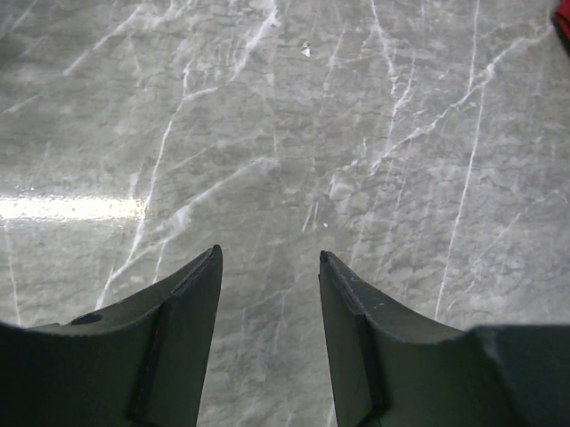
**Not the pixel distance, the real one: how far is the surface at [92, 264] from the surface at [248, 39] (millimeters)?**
220 millimeters

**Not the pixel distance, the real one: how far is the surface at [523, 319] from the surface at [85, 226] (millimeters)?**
435 millimeters

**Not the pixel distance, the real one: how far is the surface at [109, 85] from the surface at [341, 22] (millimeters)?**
220 millimeters

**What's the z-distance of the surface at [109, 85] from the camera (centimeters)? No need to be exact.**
26 centimeters

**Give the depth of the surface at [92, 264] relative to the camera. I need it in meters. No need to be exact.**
0.24 meters

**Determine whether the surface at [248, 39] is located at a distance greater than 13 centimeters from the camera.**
yes

